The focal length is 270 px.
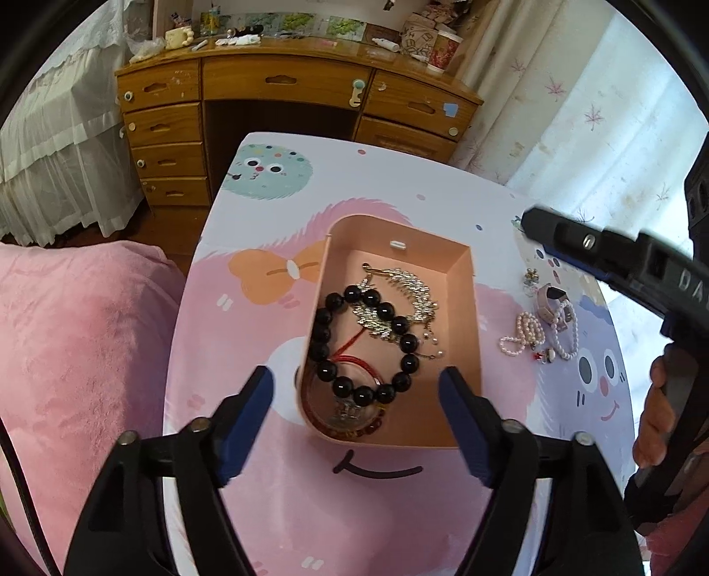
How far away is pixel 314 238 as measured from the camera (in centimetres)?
26.1

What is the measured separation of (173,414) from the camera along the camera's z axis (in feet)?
0.518

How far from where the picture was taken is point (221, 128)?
75.6 cm

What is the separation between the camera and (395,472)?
0.176 m

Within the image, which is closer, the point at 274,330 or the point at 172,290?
the point at 274,330

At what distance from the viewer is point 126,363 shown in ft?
0.994

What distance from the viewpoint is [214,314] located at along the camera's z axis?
203 millimetres

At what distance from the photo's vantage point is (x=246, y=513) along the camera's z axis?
0.451 ft

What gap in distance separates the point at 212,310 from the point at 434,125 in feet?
2.724

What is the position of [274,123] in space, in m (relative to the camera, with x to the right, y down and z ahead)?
(-0.264, -0.600, 0.756)

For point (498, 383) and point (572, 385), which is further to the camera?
point (572, 385)

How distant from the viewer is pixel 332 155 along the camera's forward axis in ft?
1.115

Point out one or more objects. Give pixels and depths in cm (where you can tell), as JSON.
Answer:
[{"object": "cartoon-print table", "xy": [354, 177], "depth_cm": 32.3}, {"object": "silver leaf necklace", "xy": [411, 287]}, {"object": "pink watch", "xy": [552, 301]}, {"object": "wooden desk", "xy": [288, 84], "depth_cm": 57.3}, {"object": "pink blanket", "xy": [75, 346]}, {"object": "red cord bracelet", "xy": [365, 365]}]

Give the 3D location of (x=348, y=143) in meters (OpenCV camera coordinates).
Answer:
(-0.007, -0.236, 0.363)

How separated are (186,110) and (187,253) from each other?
1.808 ft

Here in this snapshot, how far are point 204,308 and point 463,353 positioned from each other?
217mm

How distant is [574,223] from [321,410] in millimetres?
189

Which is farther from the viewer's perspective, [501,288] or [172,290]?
[172,290]
